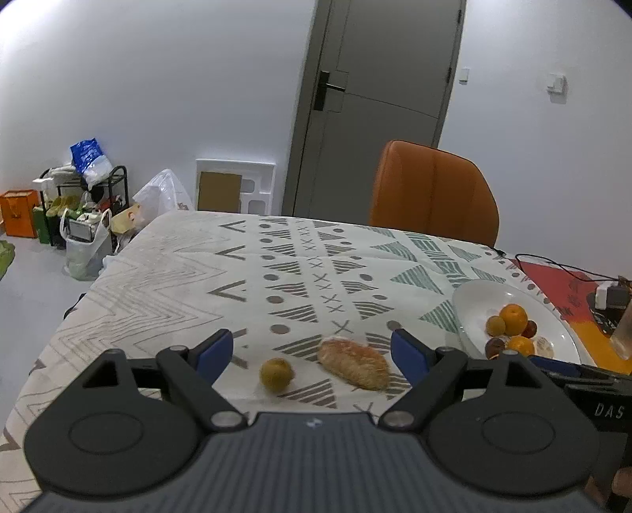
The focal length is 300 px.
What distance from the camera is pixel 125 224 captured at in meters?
1.390

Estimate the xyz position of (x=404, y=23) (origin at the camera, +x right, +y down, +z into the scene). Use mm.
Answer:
(528, -1396, 1216)

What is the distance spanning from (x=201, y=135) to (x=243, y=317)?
152.3 cm

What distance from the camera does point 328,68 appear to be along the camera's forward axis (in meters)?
1.348

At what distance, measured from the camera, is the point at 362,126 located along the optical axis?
1540 millimetres

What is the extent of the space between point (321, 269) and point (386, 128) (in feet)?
4.851

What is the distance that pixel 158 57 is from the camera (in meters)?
1.170

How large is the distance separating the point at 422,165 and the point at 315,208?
1044 mm

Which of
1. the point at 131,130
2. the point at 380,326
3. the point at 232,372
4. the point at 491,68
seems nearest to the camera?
the point at 232,372

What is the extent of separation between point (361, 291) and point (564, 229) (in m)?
0.970

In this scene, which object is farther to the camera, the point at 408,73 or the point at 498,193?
the point at 408,73

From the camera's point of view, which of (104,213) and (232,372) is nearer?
(232,372)

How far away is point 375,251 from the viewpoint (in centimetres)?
45.6

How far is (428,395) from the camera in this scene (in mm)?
68

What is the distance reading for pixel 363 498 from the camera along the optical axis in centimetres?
3.7

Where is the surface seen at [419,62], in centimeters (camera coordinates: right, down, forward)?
(62.2, -118.7, 135.2)

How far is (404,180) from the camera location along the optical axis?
740 mm

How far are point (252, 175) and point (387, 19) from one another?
1.241 metres

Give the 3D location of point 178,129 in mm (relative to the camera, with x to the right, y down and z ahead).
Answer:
(-768, -764, 1421)

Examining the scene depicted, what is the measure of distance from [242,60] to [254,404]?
5.396 feet

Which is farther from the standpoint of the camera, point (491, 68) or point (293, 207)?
point (293, 207)

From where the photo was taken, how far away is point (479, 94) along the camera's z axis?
3.925ft

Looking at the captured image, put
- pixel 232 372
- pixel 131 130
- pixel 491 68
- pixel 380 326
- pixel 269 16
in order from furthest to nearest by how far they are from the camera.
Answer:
pixel 131 130 → pixel 269 16 → pixel 491 68 → pixel 380 326 → pixel 232 372
